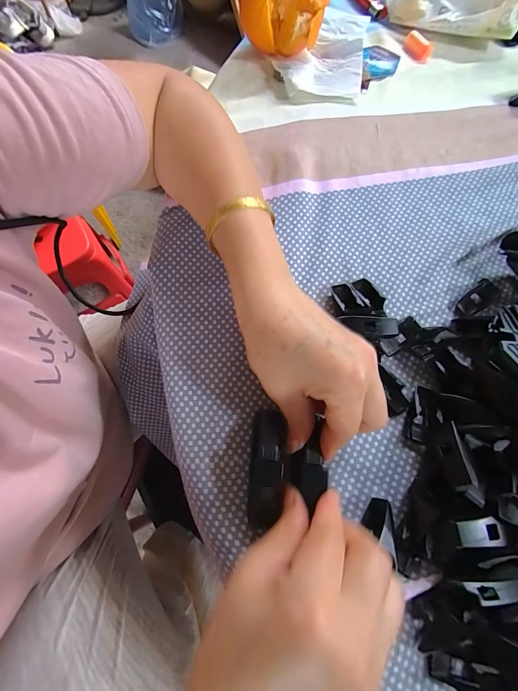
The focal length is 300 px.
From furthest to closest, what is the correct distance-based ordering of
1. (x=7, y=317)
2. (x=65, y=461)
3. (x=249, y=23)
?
(x=249, y=23) → (x=65, y=461) → (x=7, y=317)

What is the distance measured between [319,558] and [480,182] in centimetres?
35.6

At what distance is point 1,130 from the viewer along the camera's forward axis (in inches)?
5.86

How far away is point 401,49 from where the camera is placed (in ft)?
1.155

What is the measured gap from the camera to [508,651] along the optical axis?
17.9 cm

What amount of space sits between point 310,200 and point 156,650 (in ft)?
1.429

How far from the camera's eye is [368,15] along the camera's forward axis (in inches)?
14.36

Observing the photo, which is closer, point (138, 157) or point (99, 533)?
point (138, 157)

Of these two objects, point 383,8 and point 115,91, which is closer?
point 115,91

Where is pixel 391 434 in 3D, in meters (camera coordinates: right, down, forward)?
(0.094, 0.063, 0.228)

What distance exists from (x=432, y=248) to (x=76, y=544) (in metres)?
0.470

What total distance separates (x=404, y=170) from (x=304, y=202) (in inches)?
4.36

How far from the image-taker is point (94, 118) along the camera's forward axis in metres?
0.184

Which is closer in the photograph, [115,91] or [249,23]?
[115,91]

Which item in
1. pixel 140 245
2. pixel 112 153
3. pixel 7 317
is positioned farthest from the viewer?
pixel 140 245

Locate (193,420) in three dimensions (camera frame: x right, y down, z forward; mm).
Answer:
(-49, 53, 219)

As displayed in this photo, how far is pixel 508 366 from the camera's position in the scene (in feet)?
0.702

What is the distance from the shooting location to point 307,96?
1.024 ft

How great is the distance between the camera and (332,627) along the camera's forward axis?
12.9 centimetres

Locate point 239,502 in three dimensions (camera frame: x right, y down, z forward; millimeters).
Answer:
(-15, 105, 208)

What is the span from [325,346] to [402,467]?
121 mm

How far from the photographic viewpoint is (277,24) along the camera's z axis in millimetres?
326

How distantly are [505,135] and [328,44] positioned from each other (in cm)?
22.1
